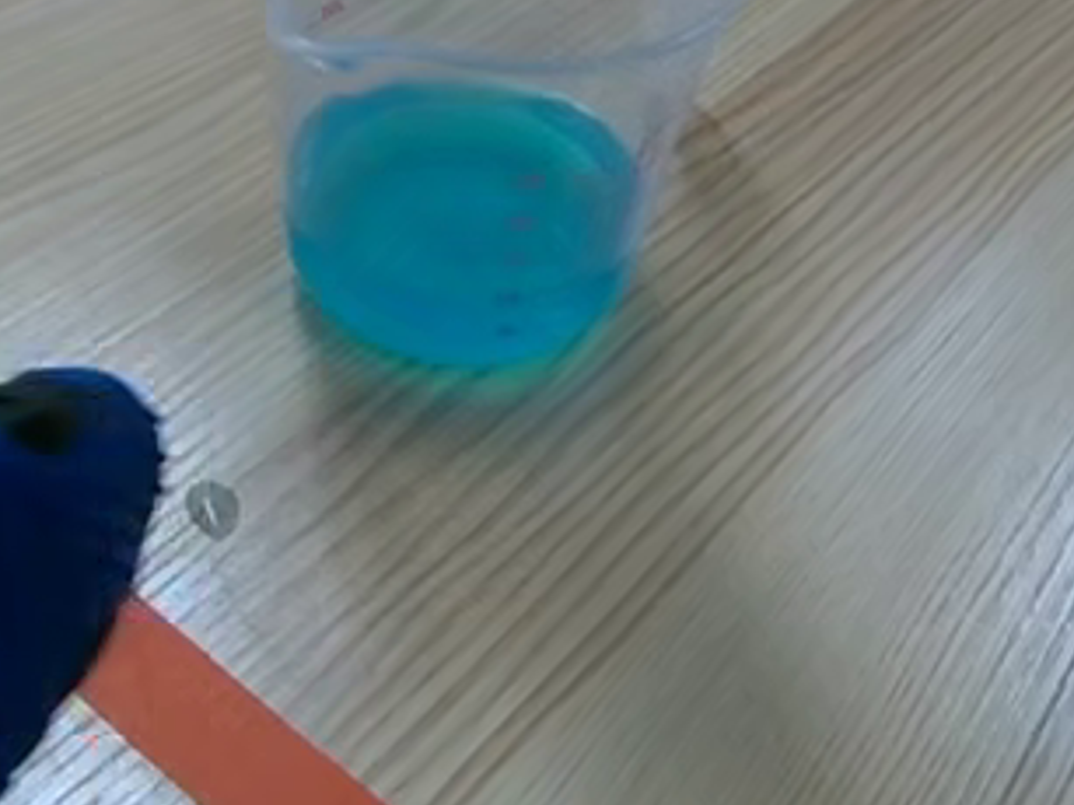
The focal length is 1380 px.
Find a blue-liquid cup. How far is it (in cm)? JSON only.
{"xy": [502, 1], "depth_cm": 31.3}
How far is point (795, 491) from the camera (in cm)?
28.2
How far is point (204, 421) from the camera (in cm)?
27.6
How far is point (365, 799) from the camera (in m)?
0.226
